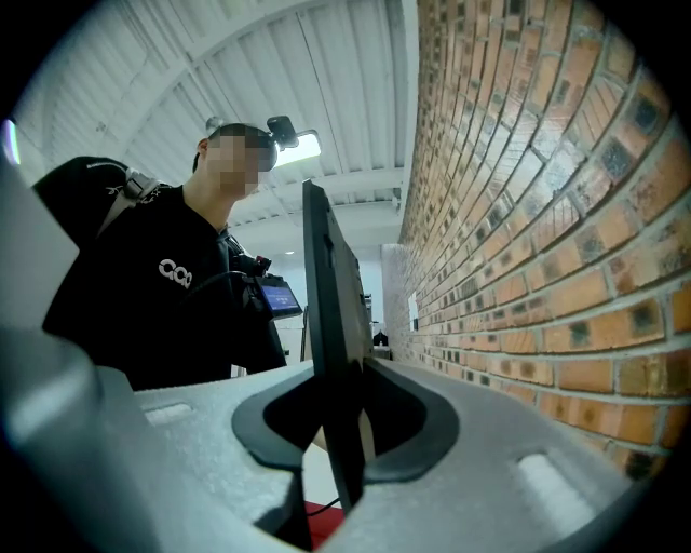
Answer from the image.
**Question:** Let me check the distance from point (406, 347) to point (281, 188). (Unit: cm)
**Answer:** 234.3 centimetres

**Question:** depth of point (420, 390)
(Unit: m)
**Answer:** 0.063 metres

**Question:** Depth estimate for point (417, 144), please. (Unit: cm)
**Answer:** 81.0 centimetres

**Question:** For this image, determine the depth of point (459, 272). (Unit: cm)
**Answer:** 55.5 centimetres

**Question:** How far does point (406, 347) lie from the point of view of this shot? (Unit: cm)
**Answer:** 165.0 centimetres

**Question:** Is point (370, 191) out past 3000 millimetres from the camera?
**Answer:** no

